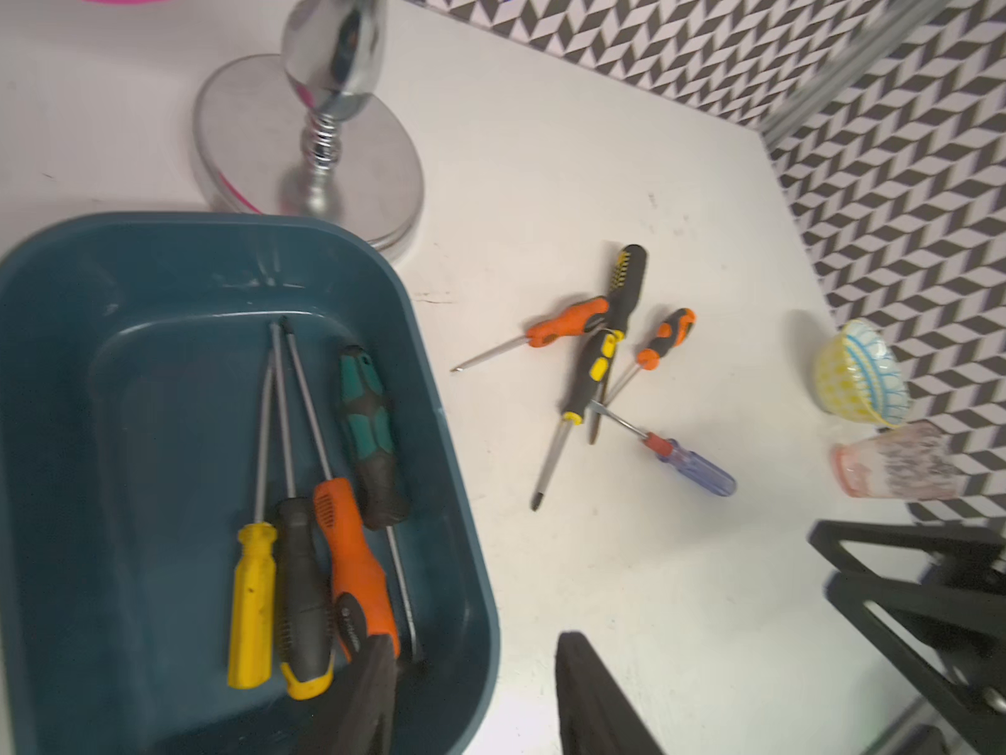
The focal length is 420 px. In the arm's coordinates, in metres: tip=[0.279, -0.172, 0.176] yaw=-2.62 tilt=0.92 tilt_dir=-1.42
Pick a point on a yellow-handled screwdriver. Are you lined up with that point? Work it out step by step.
Yellow-handled screwdriver: at (249, 672)
Where the gripper would land if it went straight down: (337, 606)
Gap right in the image ≈ -0.035 m
Gap up in the image ≈ -0.025 m
Image right, in the arm's axes = (cos(yaw), sin(yaw)) = (cos(-2.62), sin(-2.62)) = (-0.867, -0.498)
Image up, in the arm's axes = (-sin(yaw), cos(yaw)) = (0.498, -0.867)
Move = gap right * image right + gap up * image up = -0.035 * (-0.867, -0.498) + (-0.025) * (0.498, -0.867) = (0.018, 0.039) m
Goal = tip + move = (0.279, -0.172) + (0.018, 0.039) = (0.297, -0.133) m
Distance to move = sqrt(0.018^2 + 0.039^2) = 0.043 m
Lined up (within 0.02 m)? 0.043 >= 0.02, so no
